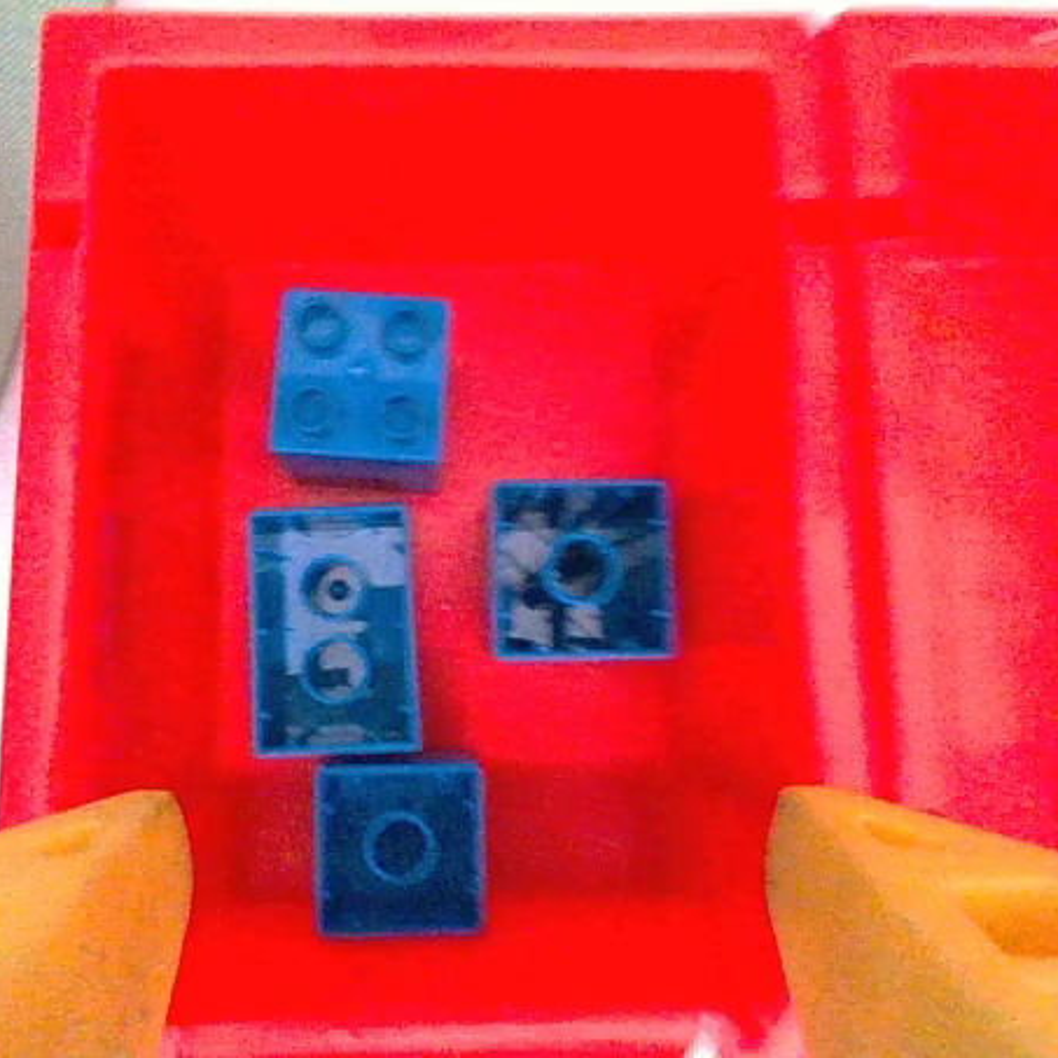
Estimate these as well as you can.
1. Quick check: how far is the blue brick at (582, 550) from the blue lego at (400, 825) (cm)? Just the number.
6.3
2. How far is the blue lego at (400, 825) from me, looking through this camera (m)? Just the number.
0.174
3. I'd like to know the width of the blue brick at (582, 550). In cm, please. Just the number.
3.3
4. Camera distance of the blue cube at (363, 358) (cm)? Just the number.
17.0
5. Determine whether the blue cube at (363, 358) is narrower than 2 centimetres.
Nope
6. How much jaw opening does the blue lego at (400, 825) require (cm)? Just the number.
3.1
